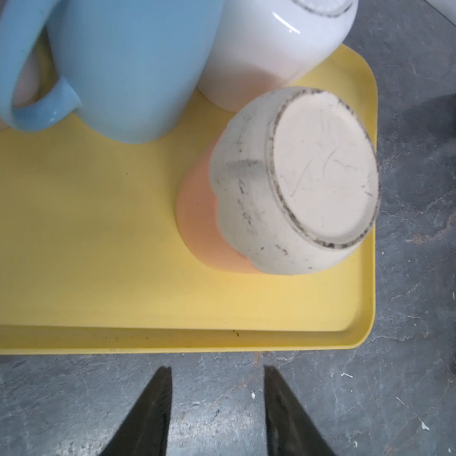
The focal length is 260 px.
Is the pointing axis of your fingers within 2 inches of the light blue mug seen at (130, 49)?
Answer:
no
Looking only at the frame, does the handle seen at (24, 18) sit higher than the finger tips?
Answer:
yes
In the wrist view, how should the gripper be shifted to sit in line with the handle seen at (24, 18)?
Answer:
left 2.6 inches / up 4.3 inches
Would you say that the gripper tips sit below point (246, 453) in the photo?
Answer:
no
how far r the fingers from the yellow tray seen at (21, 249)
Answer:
4.9 inches
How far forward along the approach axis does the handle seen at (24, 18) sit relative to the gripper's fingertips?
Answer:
1.9 inches
